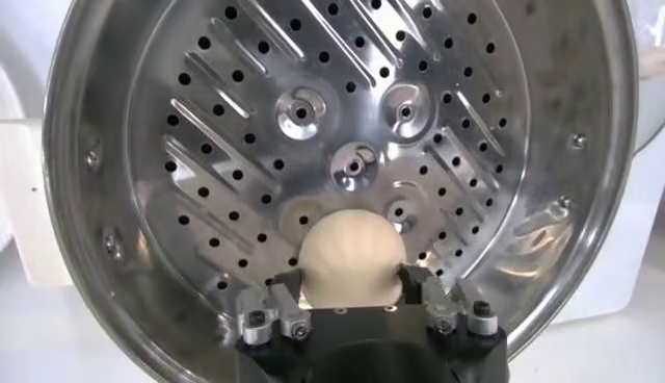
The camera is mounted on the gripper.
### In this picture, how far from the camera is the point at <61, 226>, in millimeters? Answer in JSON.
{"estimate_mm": 155}

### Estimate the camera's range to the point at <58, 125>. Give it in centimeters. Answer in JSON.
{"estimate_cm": 14.0}

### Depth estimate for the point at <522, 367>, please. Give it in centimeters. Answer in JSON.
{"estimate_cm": 46.8}

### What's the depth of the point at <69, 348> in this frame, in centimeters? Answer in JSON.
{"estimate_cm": 38.5}

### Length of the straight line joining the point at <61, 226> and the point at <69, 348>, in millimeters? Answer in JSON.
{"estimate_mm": 330}

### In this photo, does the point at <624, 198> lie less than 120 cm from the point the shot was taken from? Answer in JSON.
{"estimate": true}

